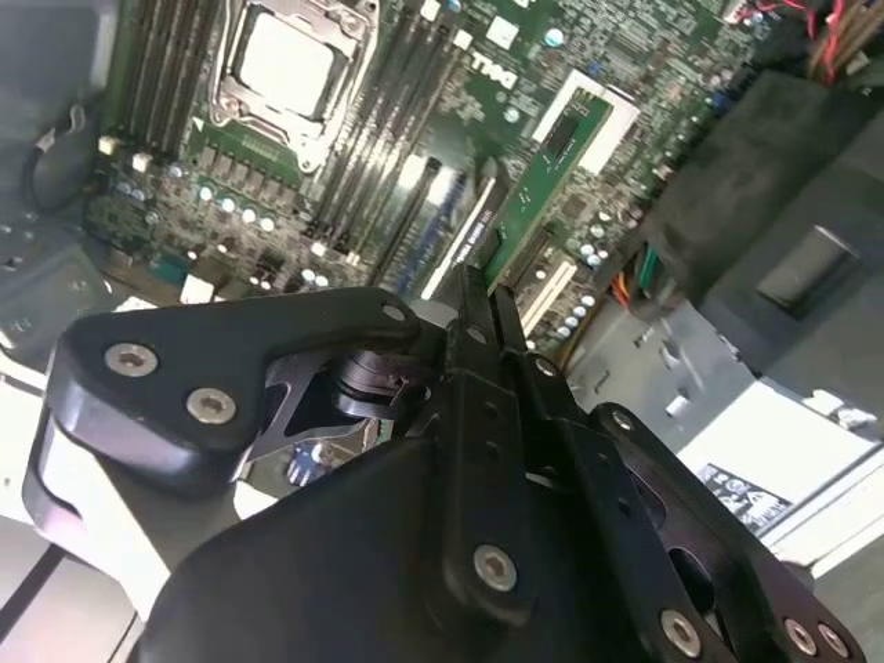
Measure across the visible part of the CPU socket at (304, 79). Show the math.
Physical size ≈ 7.9 cm
Edges: (217, 64), (358, 89)
Apparent size = √((358 - 217)² + (89 - 64)²) = 143 px
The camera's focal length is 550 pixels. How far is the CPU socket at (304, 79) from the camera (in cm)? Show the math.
Distance = focal length · physical size / apparent size = 550 · 7.9 / 143 = 30.4 cm
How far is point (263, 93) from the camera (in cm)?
30.2
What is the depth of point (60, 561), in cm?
140.7
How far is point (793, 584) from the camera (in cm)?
9.1
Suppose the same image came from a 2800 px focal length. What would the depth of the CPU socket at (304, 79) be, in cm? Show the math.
Distance = focal length · physical size / apparent size = 2800 · 7.9 / 143 = 154.7 cm
